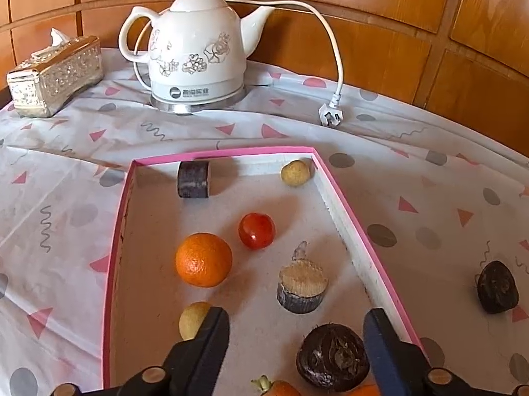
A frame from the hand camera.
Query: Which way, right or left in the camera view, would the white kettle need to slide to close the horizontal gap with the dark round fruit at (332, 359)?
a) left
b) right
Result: b) right
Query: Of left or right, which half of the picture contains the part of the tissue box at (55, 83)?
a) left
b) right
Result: a) left
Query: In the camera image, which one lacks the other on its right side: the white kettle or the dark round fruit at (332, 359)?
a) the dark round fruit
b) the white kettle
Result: a) the dark round fruit
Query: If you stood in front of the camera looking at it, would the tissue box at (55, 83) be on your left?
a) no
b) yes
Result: a) no
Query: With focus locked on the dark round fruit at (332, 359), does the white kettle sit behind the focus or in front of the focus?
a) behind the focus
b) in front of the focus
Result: a) behind the focus
